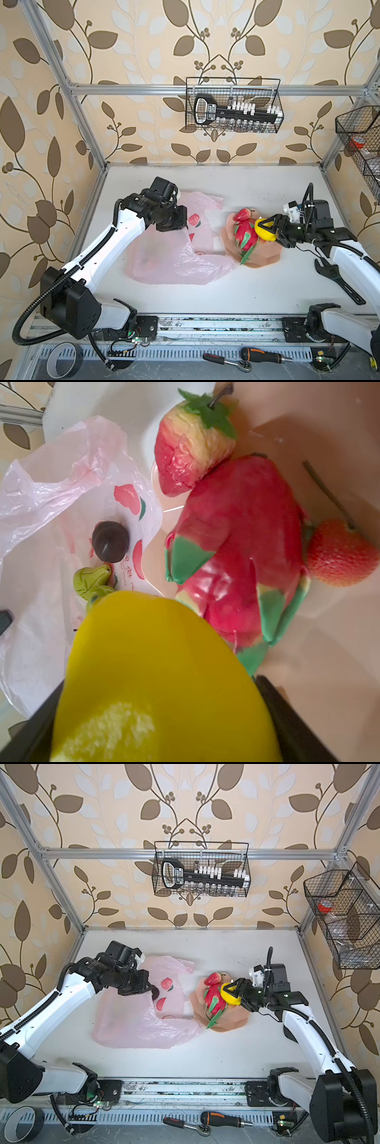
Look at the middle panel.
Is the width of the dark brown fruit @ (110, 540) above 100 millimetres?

no

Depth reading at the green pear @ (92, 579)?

446 millimetres

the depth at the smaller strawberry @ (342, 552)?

142 millimetres

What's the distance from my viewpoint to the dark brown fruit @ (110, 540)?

383 millimetres

